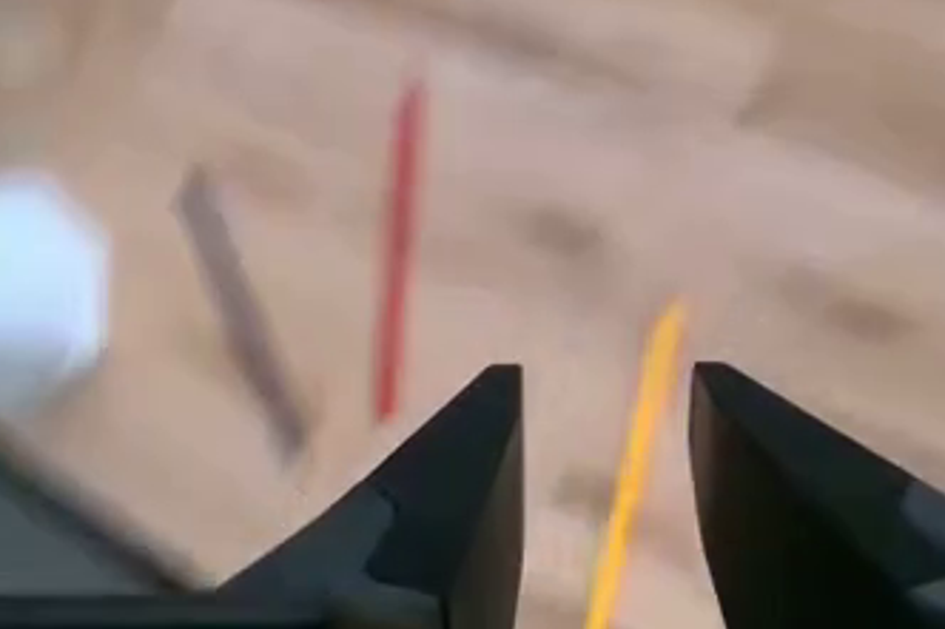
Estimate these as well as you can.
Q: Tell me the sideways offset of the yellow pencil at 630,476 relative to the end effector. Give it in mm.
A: 32 mm to the right
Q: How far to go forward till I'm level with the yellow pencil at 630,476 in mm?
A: About 244 mm
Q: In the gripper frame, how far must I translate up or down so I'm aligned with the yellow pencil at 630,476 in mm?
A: 179 mm down
